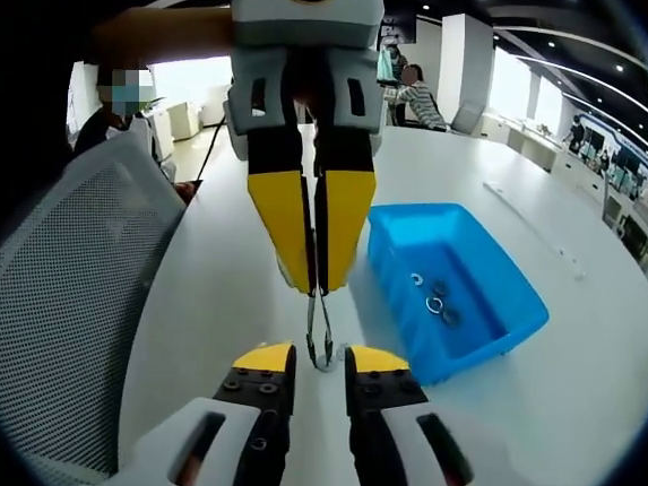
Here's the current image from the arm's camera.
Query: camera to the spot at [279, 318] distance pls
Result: 19.0 cm
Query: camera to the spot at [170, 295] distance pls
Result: 19.7 cm
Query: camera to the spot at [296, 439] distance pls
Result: 11.5 cm
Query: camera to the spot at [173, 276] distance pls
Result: 21.7 cm
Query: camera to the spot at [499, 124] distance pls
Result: 223.0 cm
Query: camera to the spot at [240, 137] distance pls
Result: 9.1 cm
